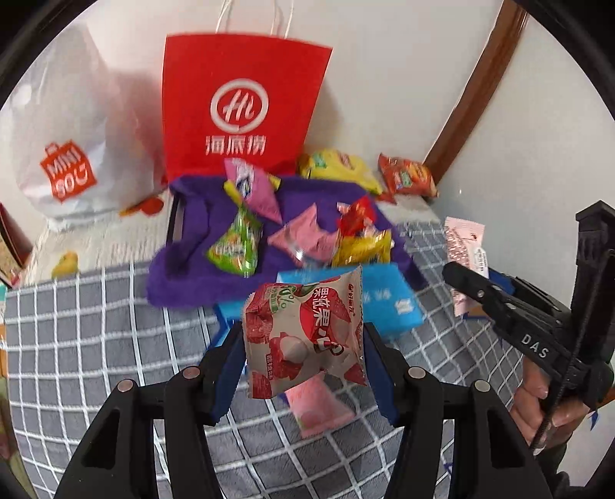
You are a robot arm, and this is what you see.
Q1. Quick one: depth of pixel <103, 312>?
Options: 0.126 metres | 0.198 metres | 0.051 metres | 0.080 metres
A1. 0.198 metres

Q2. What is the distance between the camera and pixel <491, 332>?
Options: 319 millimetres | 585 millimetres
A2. 319 millimetres

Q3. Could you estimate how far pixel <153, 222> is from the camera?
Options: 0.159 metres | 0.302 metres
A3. 0.302 metres

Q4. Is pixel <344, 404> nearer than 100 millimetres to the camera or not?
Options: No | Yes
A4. No

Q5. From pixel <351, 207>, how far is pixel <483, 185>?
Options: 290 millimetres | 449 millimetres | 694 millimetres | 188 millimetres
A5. 449 millimetres

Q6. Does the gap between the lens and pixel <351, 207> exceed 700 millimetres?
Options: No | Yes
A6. No

